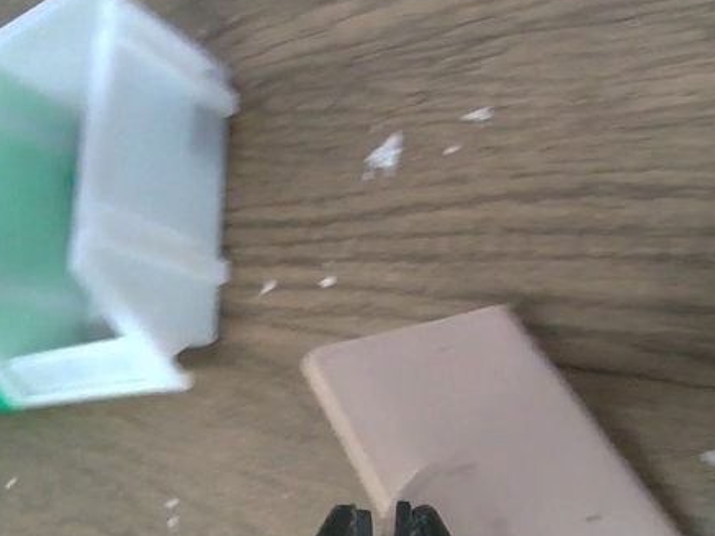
Question: Tell me if pixel <527, 156> is nearer to the camera than 50 cm. Answer yes or no.
Answer: Yes.

Question: depth check: pixel <115, 438> vs pixel <116, 58>, which is farther
Answer in a sentence.
Answer: Of pixel <115, 438> and pixel <116, 58>, the more remote from the camera is pixel <115, 438>.

Question: For this image, determine the depth of pixel <306, 56>. Give it in centimeters. Answer in a sentence.
Answer: Pixel <306, 56> is at a depth of 31.6 cm.

Question: Quick one: depth of pixel <233, 69>? Give it in centimeters. Answer in a sentence.
Answer: Pixel <233, 69> has a depth from the camera of 34.5 cm.

Question: Could you estimate how far pixel <8, 290> is from the camera? Give it in centimeters. Answer in a sentence.
Answer: The camera sees pixel <8, 290> at a depth of 32.1 cm.

Question: How far away does pixel <146, 404> sit from the point where this was shot? Give it in centimeters. Answer in a sentence.
Answer: Pixel <146, 404> appears at a camera distance of 31.6 cm.

Question: Kindly provide the distance between pixel <306, 56> and pixel <116, 58>. Give it in centimeters. Answer in a sentence.
Answer: The distance of pixel <306, 56> from pixel <116, 58> is about 8.9 cm.

Question: Distance from pixel <8, 290> to pixel <146, 404>? Give it in centimeters. Answer in a sentence.
Answer: A straight line from pixel <146, 404> to pixel <8, 290> would be 8.9 cm long.

